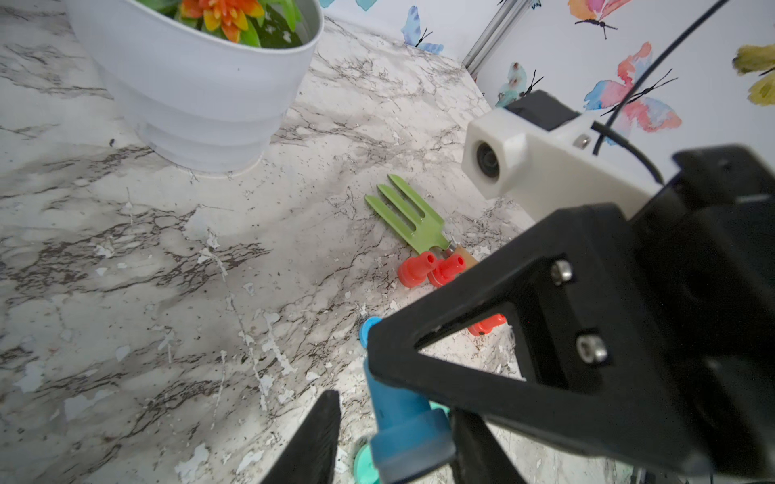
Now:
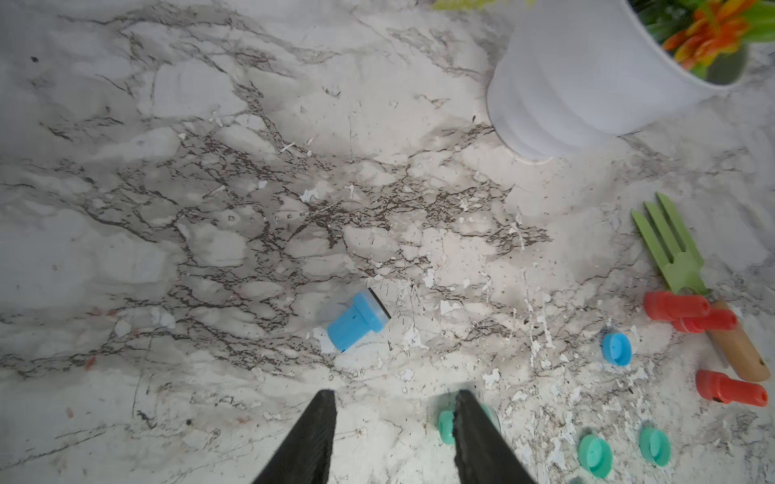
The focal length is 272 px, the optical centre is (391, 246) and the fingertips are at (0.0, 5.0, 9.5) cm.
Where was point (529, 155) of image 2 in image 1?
[216, 168]
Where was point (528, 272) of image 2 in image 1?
[238, 298]
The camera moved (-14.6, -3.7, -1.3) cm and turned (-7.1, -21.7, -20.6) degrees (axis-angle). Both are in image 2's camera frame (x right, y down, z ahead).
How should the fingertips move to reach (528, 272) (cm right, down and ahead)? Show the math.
Match in image 1: (238, 298)
Lens distortion: small
Corrected for the turn = (238, 298) rotated by (7.1, 21.7, 20.6) degrees = (352, 227)
Disparity in x = 352 - 528 = -176 px
Pixels from centre = 352 - 391 = -39 px
Depth = (focal length * move right - pixels from centre * move ahead) / disparity = (272 * (-14.6) - (-39) * (-1.3)) / (-176) = (-3971.2 - 50.7) / (-176) = -4021.9 / (-176) = 22.9 cm
Right of the camera ≈ 11.6 cm
Down from the camera ≈ 2.0 cm
Offset = (right, down, depth) - fingertips = (11.6, 2.0, 22.9) - (0.0, 5.0, 9.5) = (11.6, -3.0, 13.4) cm
Is that point where the fingertips would close? no
